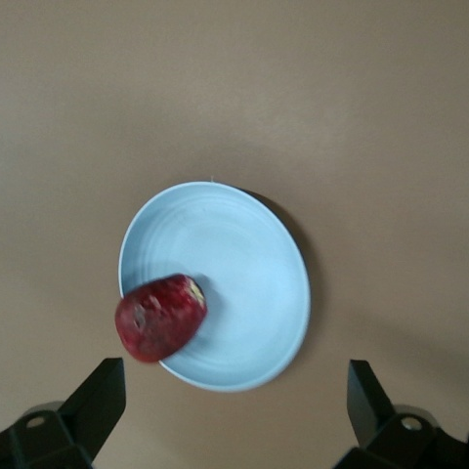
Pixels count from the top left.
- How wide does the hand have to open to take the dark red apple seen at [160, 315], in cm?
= 8.2
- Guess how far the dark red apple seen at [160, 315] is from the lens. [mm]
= 332
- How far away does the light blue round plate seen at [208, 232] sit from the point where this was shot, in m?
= 0.368
